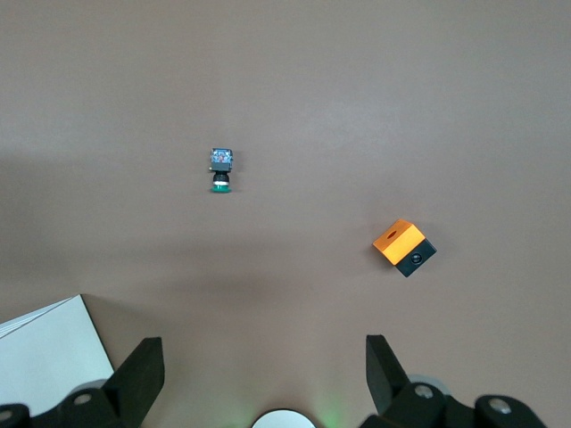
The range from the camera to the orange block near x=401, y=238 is 59 centimeters.
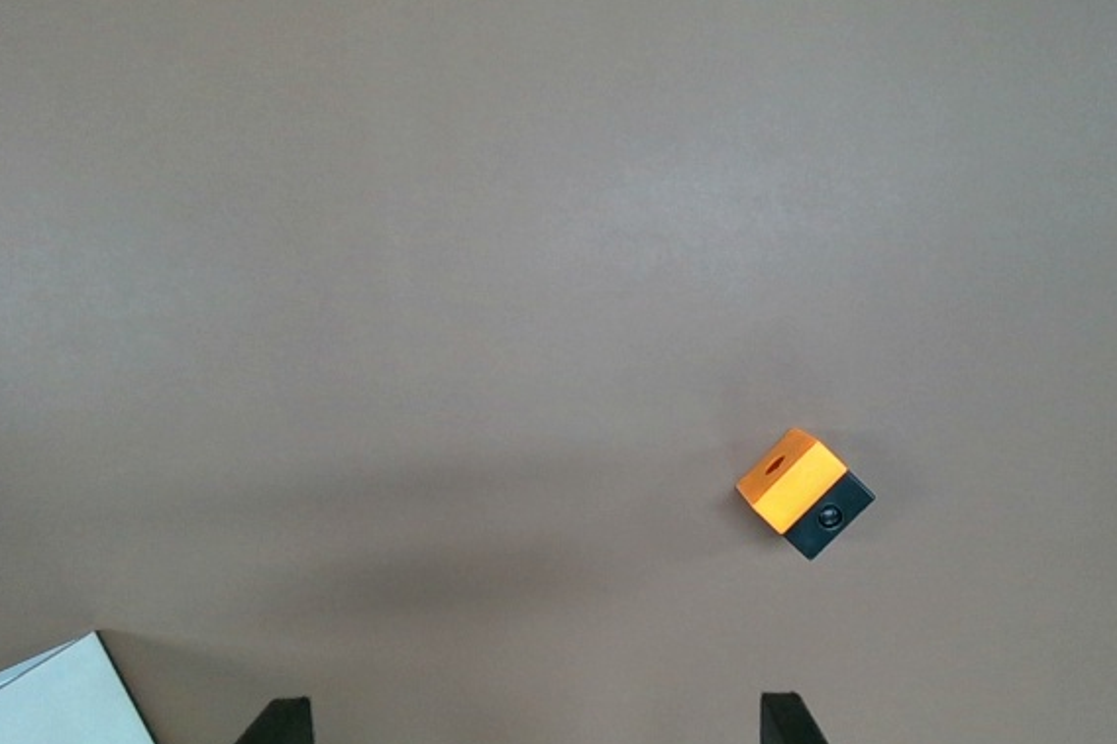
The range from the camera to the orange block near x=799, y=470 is 57 centimeters.
